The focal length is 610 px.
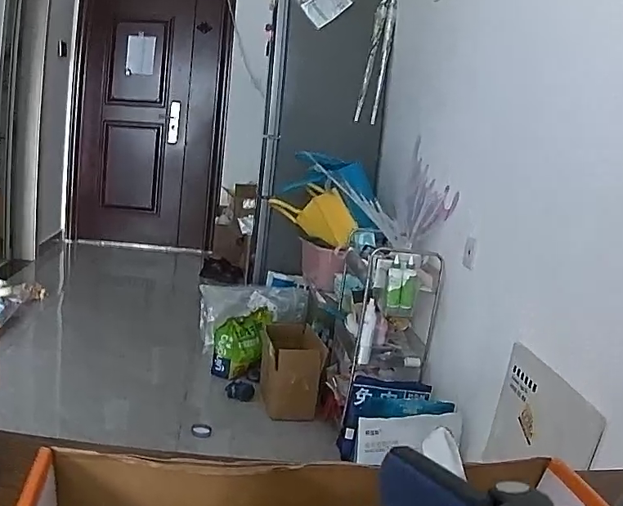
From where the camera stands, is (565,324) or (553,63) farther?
(553,63)

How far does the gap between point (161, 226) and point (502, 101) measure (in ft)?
11.245

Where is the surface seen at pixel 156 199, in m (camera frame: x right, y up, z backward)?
(-1.174, 0.415, -4.570)

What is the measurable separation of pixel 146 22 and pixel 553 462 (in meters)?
4.560

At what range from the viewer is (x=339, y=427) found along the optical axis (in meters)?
2.043

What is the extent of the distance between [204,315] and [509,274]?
1.534 metres

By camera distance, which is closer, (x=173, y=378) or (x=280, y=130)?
(x=173, y=378)

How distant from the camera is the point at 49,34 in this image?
3.642 m

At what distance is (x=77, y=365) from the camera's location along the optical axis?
7.891 ft

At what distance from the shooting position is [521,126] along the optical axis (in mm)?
1537

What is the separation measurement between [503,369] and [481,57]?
0.939 m

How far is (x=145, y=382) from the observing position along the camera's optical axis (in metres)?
2.349

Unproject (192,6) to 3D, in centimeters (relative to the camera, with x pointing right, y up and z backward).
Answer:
(-82.9, 188.3, -431.7)

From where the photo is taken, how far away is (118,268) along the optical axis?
12.894 feet

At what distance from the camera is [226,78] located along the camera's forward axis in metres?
4.457

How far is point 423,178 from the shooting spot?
91.11 inches

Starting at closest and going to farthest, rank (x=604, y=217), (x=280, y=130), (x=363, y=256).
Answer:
(x=604, y=217), (x=363, y=256), (x=280, y=130)

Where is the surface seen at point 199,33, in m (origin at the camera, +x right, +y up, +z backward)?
(-0.785, 1.672, -4.370)

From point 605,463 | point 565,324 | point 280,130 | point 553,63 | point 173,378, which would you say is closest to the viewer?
point 605,463

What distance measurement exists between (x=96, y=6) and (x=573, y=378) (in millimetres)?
4279

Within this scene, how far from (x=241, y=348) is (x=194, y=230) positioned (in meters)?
2.389

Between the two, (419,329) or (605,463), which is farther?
(419,329)

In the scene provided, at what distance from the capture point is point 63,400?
6.843 feet
